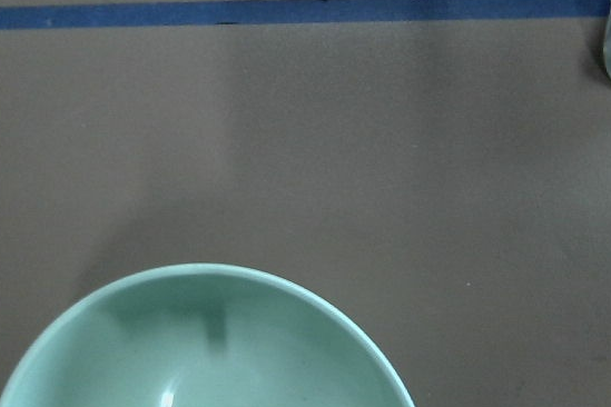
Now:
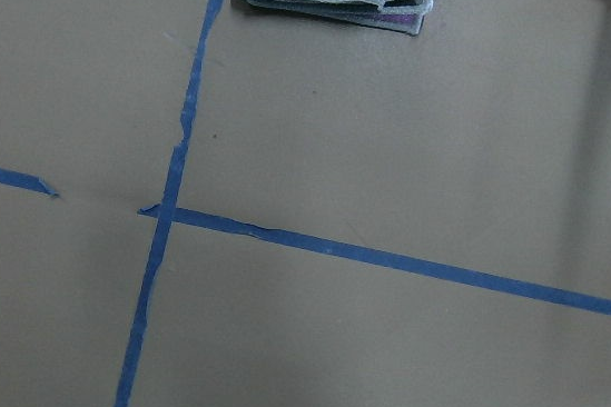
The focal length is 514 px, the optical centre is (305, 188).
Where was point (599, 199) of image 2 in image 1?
out of view
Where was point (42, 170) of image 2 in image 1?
out of view
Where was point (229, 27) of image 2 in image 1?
out of view
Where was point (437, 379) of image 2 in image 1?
[253, 183]
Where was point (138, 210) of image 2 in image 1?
out of view
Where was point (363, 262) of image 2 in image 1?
[103, 28]
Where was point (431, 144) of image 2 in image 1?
out of view
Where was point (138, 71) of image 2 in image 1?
out of view
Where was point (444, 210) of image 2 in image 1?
out of view
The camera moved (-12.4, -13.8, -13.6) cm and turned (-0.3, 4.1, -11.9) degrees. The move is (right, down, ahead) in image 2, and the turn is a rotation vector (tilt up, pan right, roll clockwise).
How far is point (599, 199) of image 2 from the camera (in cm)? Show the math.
In image 1: out of view, so can't triangulate
Estimated depth ~ 34.9 cm
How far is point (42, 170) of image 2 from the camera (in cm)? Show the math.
In image 1: out of view, so can't triangulate
Estimated depth ~ 35.0 cm
